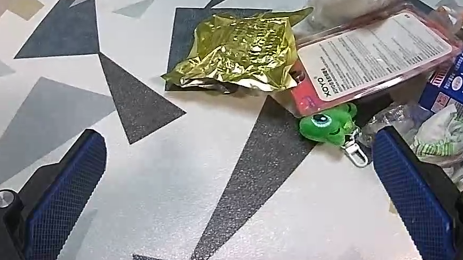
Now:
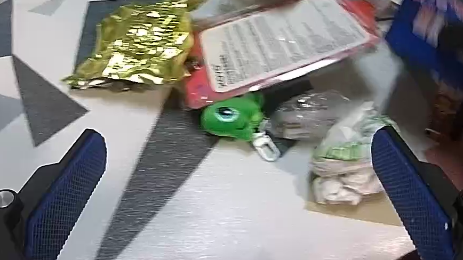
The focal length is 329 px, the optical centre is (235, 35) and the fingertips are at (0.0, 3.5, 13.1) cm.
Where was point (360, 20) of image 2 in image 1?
[442, 35]
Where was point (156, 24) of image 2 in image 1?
[256, 36]
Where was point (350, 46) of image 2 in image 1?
[436, 56]
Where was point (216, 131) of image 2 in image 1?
[312, 136]
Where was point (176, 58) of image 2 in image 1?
[283, 68]
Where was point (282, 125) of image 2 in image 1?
[370, 135]
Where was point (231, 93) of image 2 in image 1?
[337, 101]
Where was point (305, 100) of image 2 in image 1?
[394, 112]
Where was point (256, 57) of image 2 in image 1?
[355, 70]
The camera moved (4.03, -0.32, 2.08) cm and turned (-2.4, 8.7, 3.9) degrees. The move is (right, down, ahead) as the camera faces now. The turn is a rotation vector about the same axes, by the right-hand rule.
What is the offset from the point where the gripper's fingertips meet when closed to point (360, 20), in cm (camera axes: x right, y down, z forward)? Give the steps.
Same point in image 1: (442, 35)
Lens distortion: too large to triangulate
Depth by eye ≈ 25.9 cm
Right of the camera ≈ 10.3 cm
Down from the camera ≈ -1.2 cm
From the fingertips = (right, down, depth) - fingertips = (10.3, -1.2, 25.9) - (0.0, 3.5, 13.1) = (10.3, -4.7, 12.8) cm
Would closing now pinch that exact spot? no
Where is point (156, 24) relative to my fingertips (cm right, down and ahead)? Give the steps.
Same point in image 1: (256, 36)
Lens distortion: small
Corrected for the turn = (256, 36) rotated by (2.4, -8.7, -3.9) degrees = (206, 22)
Shift in x = 206 - 156 = 50 px
Pixels from centre = 206 - 235 = -29 px
Depth = (focal length * move right - pixels from centre * move ahead) / shift = (329 * 4.03 - (-29) * 2.08) / 50 = (1325.87 - (-60.32)) / 50 = 1386.19 / 50 = 27.7 cm
Right of the camera ≈ -6.9 cm
Down from the camera ≈ -0.9 cm
From the fingertips = (right, down, depth) - fingertips = (-6.9, -0.9, 27.7) - (0.0, 3.5, 13.1) = (-6.9, -4.4, 14.6) cm
Would closing now pinch that exact spot? no
